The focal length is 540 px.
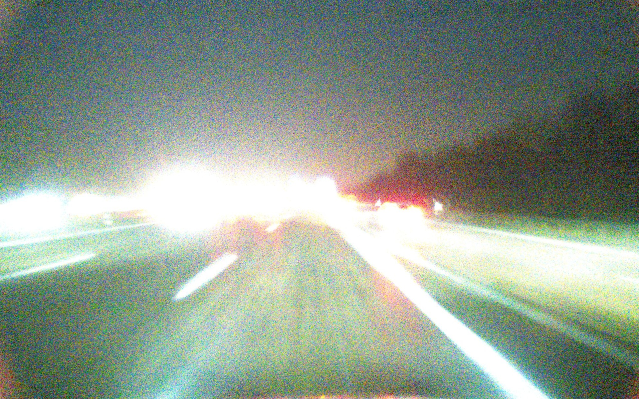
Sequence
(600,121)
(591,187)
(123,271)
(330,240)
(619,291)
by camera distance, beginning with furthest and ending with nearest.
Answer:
(600,121)
(591,187)
(330,240)
(123,271)
(619,291)

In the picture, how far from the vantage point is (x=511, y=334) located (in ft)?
19.9

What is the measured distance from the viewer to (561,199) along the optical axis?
38.6 meters

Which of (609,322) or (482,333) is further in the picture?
(609,322)

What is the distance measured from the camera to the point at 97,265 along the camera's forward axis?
11.9 meters

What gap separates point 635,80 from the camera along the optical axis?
27887 millimetres

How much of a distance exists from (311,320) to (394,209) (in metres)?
17.7

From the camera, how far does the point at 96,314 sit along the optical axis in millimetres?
6889

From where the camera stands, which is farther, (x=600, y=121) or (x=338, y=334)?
(x=600, y=121)

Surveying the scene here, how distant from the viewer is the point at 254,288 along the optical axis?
8952mm

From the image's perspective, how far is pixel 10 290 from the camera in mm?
8620

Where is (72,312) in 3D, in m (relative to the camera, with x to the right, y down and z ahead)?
(-3.34, 1.47, 7.13)

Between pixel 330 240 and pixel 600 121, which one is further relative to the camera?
pixel 600 121

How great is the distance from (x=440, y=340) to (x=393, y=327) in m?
0.73

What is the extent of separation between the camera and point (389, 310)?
728cm

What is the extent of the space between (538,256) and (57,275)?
467 inches

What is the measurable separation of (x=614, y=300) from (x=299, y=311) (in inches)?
189

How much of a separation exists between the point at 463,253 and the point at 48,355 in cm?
1192

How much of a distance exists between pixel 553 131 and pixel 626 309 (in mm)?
43281

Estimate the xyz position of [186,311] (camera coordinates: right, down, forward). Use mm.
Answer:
(-1815, 1440, 7061)

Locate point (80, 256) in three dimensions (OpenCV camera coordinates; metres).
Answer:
(-6.15, 1.45, 13.52)

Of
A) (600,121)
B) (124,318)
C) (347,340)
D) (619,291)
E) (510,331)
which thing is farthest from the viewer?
(600,121)

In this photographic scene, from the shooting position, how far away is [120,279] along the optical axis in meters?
9.67
